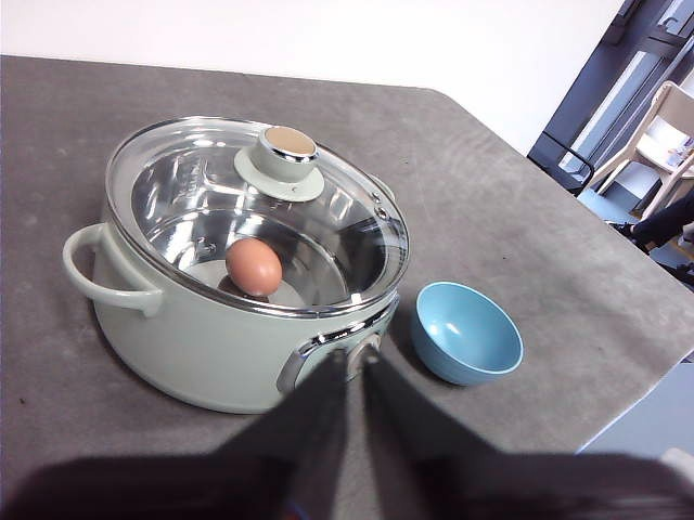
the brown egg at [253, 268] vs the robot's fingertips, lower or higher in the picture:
higher
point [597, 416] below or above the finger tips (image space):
below
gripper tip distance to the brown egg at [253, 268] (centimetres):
29
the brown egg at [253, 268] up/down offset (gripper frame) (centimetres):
down by 8
